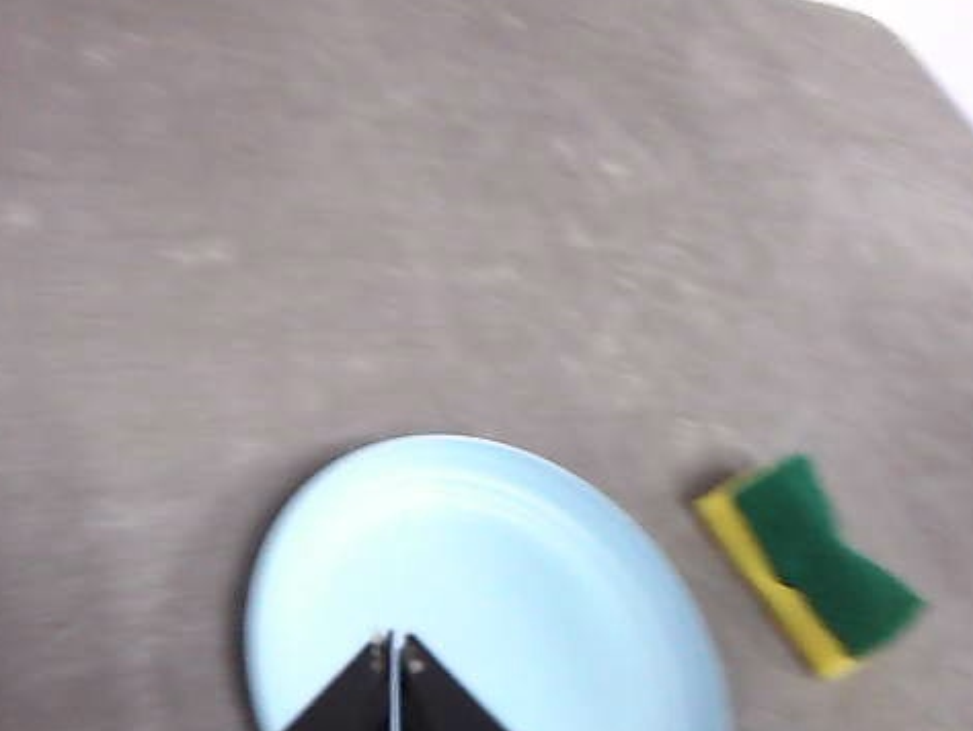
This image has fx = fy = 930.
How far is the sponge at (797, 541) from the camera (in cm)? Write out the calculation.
Actual size: about 10.1 cm
Edges: (747, 474), (877, 649)
Apparent size = sqrt((877 - 747)^2 + (649 - 474)^2) = 218 px
Distance from the camera = focal length * actual size / apparent size = 930 * 10.1 / 218 = 43.1 cm
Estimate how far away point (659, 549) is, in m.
0.459
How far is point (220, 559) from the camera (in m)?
0.358
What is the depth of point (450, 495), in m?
0.407
